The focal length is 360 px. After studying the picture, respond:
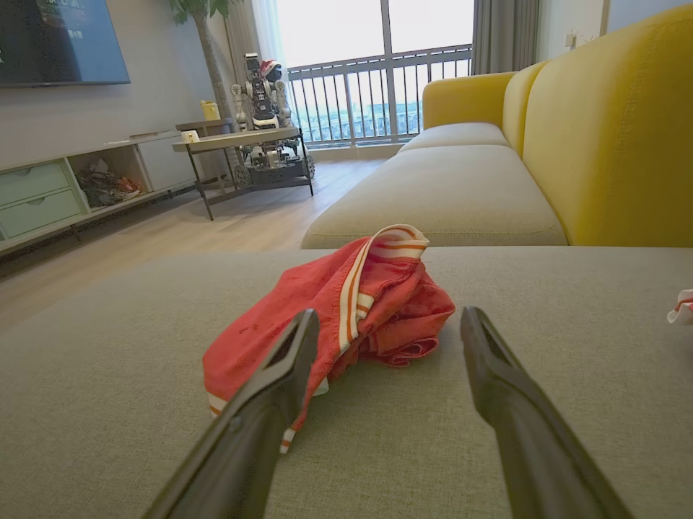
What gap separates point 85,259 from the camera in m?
1.974

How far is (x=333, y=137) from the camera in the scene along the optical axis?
4247mm

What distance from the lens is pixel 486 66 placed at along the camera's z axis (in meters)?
3.273

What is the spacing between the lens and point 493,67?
3.251 meters

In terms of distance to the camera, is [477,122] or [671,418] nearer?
[671,418]

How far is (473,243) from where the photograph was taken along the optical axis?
0.668 metres

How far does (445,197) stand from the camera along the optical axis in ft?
2.670

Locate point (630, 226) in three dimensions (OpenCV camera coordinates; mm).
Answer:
(466, -56, 540)

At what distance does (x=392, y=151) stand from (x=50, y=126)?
2795 mm

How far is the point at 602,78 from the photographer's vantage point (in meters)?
0.560

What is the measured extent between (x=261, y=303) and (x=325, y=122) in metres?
4.207

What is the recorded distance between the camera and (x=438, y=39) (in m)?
3.503

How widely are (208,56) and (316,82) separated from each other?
113.4 centimetres

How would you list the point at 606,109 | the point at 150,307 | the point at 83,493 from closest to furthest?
the point at 83,493
the point at 150,307
the point at 606,109

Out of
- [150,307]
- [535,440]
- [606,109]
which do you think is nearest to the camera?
[535,440]

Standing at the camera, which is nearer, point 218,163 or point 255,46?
point 218,163

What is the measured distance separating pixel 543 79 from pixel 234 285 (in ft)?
4.093

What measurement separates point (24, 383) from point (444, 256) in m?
0.471

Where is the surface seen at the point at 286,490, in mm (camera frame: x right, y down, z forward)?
(-37, 142, 212)

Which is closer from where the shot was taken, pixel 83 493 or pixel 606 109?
pixel 83 493

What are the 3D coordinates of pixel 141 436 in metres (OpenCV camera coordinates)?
(-0.153, 0.133, 0.270)

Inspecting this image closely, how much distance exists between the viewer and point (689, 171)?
1.570ft

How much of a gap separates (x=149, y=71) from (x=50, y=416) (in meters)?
3.394
